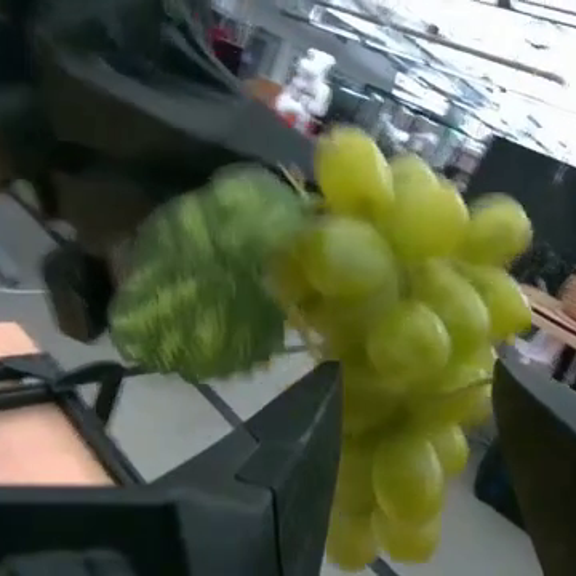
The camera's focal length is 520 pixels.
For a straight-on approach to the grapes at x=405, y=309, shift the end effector 0.3 cm to the left and 1.4 cm up.
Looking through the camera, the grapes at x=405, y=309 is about 10.8 cm away.
